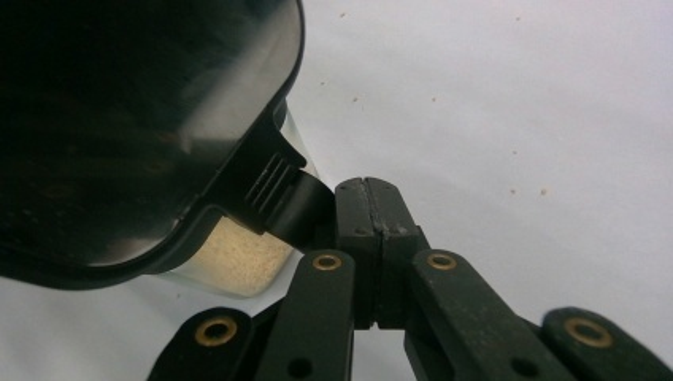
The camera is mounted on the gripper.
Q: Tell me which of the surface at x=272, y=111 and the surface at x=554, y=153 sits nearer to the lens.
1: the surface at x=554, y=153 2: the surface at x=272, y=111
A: 2: the surface at x=272, y=111
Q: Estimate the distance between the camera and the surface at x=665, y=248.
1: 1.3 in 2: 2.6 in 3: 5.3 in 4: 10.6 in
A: 3: 5.3 in
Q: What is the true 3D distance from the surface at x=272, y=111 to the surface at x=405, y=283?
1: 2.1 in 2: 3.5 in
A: 1: 2.1 in
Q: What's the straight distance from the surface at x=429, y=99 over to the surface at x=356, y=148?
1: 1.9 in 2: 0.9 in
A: 1: 1.9 in
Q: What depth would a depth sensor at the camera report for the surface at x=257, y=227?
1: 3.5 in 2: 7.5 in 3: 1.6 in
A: 1: 3.5 in
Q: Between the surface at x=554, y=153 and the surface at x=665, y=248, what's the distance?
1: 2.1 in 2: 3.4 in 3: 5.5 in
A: 1: 2.1 in
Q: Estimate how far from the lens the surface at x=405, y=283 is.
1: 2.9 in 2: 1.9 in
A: 1: 2.9 in
